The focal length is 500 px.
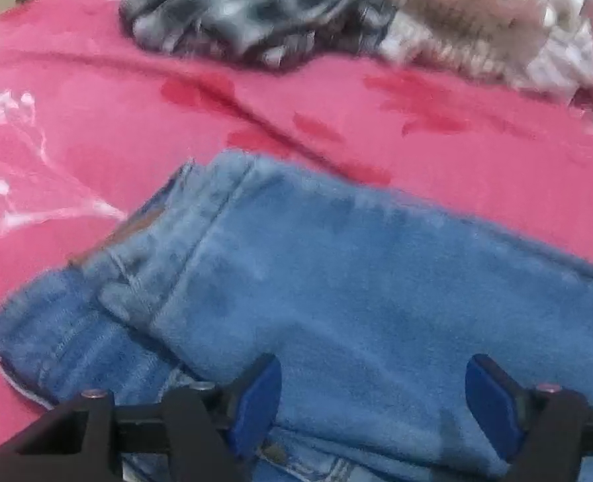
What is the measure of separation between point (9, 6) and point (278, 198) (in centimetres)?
134.7

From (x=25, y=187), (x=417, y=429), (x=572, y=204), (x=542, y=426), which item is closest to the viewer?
(x=542, y=426)

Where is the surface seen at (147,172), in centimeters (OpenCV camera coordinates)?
(-9.4, -4.2, 29.7)

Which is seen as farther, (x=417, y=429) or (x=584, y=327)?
(x=584, y=327)

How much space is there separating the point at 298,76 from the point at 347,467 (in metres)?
0.350

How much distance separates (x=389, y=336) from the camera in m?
0.192

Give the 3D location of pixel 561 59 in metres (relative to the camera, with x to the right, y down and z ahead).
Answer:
(0.290, -0.207, 0.468)

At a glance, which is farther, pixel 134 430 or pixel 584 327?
pixel 584 327

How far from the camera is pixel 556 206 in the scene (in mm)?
331

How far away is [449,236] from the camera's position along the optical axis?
9.02 inches

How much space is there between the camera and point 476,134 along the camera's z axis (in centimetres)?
39.3

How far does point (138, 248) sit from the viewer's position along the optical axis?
0.188 meters

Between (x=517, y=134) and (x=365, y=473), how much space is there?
35.6cm

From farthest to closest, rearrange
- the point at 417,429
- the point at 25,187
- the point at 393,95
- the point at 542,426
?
the point at 393,95
the point at 25,187
the point at 417,429
the point at 542,426

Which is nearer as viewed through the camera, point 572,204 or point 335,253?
point 335,253

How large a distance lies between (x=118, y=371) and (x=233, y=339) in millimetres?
43

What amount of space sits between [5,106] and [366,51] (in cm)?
34.7

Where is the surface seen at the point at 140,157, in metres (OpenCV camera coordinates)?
(-0.102, -0.053, 0.306)

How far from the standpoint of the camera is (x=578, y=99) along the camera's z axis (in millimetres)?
510

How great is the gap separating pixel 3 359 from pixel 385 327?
0.509 feet

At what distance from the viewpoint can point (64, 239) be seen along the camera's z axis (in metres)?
0.244

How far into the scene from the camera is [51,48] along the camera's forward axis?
391 mm

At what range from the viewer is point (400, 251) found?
0.729 feet
